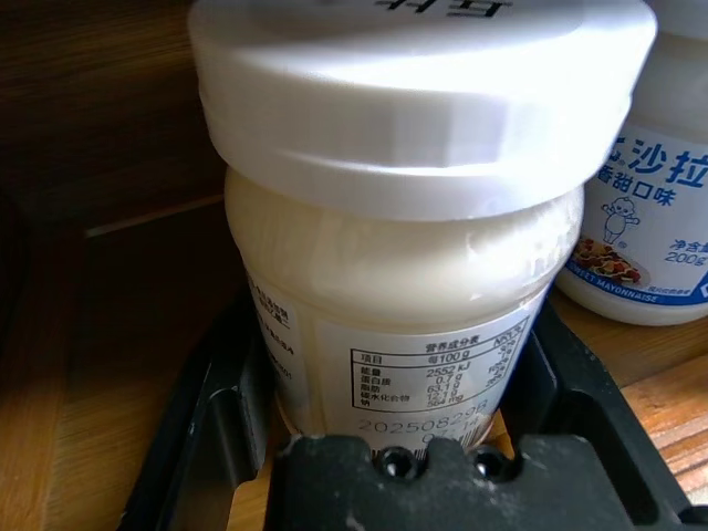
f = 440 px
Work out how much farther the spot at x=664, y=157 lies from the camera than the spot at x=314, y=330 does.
24 millimetres

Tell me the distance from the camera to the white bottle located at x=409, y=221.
51 millimetres

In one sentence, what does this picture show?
It shows a black gripper around a white-lidded jar of creamy contents, with a similar jar nearby on a wooden surface.

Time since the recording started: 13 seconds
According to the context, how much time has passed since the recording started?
13 seconds have passed since the recording started.

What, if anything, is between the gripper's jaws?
A jar with a white lid and pale, creamy contents is between the jaws.

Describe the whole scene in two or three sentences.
A black gripper reaches around a white-lidded jar of pale, creamy contents on a brown wooden surface. The jar's label carries a printed table in Chinese with a row of digits below it. A second jar with a blue and white label stands behind it on the right.

